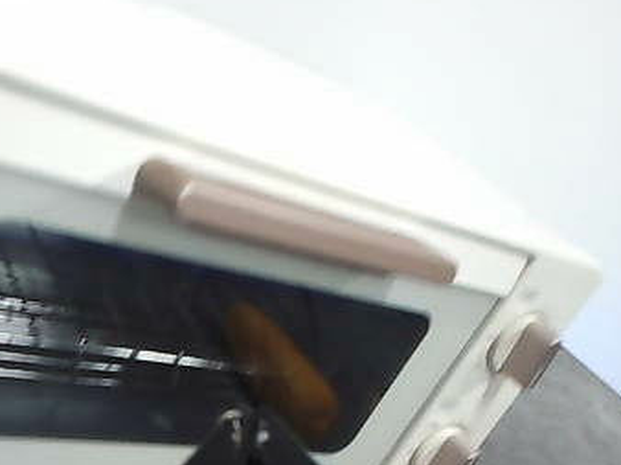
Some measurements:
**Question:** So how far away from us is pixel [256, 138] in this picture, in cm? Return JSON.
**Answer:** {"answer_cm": 29.0}

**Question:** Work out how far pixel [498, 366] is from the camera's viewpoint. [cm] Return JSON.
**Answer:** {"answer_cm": 43.0}

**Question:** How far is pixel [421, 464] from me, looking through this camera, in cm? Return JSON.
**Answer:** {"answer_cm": 44.7}

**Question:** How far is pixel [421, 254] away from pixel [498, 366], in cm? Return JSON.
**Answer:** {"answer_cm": 14.4}

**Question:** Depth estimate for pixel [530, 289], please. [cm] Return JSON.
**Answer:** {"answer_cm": 41.0}

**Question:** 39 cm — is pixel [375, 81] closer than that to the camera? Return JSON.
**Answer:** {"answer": false}

